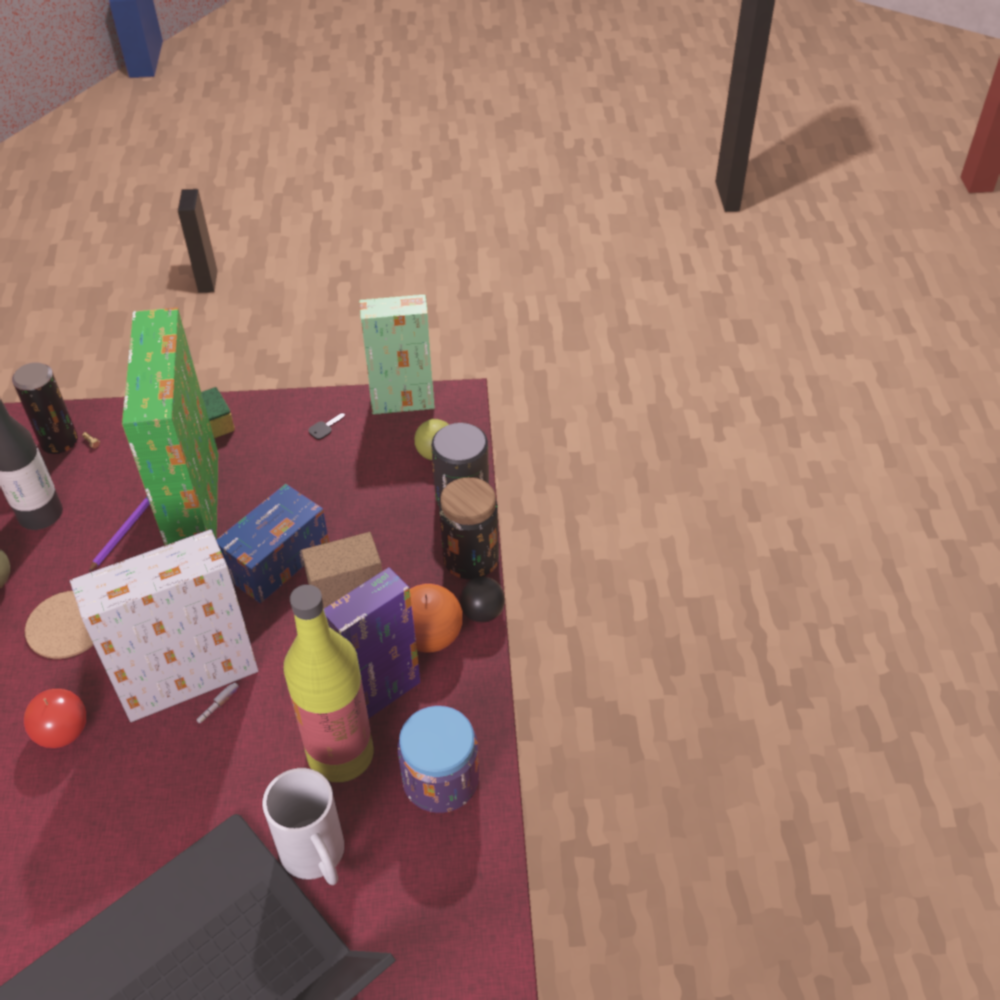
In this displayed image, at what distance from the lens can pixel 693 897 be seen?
2166 mm

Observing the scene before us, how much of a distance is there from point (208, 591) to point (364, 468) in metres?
0.409

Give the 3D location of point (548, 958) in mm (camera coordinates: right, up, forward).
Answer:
(85, -802, 2097)

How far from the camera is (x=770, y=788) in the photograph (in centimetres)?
230.5

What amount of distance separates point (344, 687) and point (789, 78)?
3.396 meters

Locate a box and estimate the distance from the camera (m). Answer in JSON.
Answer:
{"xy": [170, 427], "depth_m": 1.372}

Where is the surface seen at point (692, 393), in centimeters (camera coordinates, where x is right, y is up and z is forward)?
(48.5, 26.9, 302.0)

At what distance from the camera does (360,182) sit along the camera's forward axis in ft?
11.926

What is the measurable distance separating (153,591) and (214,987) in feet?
1.332

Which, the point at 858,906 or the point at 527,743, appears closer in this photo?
the point at 858,906

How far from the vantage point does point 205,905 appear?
1252 mm

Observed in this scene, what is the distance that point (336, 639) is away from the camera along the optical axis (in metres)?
1.212

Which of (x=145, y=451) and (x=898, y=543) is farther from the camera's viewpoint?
(x=898, y=543)

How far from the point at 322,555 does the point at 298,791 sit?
0.301 meters

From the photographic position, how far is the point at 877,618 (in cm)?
256.3

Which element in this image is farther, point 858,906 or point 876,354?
point 876,354

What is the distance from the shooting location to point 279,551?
1.497 meters

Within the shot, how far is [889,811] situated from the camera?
227.2 centimetres
